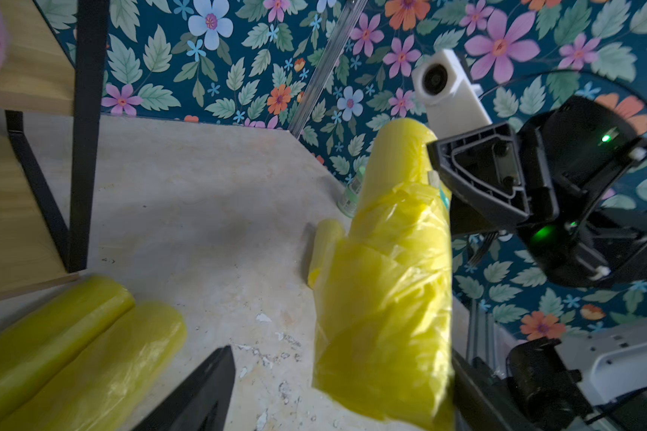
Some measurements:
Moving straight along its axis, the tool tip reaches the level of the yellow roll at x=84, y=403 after 2.9 centimetres.
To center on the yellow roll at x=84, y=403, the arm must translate left.
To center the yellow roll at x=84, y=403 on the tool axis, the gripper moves 16.0 centimetres to the left and 8.2 centimetres down.
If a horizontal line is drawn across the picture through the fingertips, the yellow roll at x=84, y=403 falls below it.
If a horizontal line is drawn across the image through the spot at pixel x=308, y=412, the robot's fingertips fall above it.
